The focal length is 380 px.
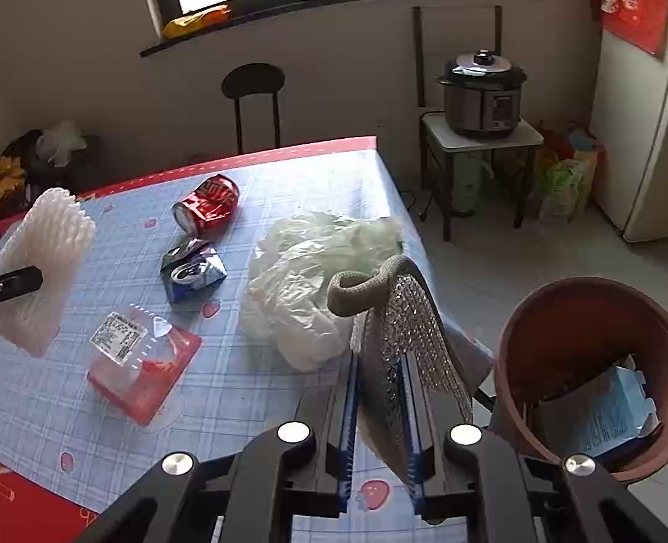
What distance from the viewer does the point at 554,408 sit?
444 mm

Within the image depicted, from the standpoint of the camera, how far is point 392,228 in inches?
13.75

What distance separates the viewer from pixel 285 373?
14.41 inches

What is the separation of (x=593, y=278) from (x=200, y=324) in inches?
19.00

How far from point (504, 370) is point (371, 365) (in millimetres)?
289

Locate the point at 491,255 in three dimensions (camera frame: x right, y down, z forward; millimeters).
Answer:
(606, -62, 1374)

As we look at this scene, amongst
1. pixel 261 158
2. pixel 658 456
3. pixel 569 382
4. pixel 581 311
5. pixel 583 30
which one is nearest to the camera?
pixel 658 456

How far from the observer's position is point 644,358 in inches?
14.22

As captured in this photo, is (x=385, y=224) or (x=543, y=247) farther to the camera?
(x=543, y=247)

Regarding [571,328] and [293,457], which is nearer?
[293,457]

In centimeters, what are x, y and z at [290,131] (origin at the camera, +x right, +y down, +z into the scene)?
(-18.8, -58.1, 150.5)

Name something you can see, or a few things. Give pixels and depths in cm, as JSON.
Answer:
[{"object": "crumpled plastic bag", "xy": [309, 273], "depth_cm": 34.0}, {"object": "blue carton", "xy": [604, 415], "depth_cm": 36.9}, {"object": "pressure cooker", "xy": [484, 99], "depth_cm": 104.5}, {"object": "sleeve", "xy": [47, 260], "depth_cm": 22.3}, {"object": "stool", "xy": [253, 78], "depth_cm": 115.2}]

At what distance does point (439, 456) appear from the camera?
0.232ft

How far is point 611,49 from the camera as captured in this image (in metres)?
0.999

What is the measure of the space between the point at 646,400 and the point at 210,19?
158.0 centimetres

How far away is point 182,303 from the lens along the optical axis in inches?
18.14

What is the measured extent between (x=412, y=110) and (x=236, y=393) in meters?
1.428

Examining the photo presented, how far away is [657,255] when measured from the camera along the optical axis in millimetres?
1183
